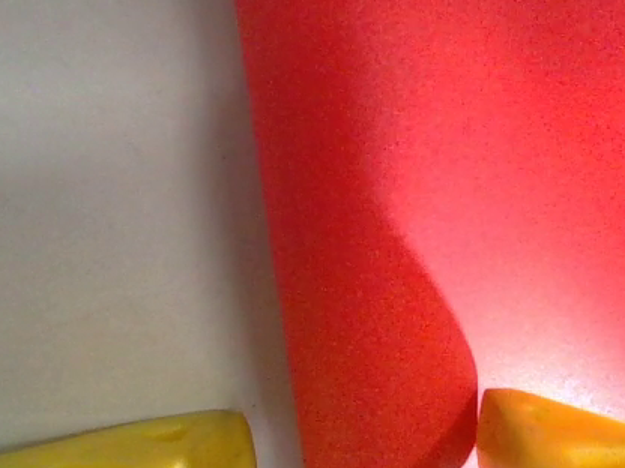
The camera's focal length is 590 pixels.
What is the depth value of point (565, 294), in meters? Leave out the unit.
0.104
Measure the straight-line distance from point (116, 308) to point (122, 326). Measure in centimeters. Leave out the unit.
0.3
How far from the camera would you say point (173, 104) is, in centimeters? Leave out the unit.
6.9
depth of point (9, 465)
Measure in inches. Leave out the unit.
2.8
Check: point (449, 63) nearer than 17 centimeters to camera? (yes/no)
Yes
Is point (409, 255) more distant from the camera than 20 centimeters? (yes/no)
No
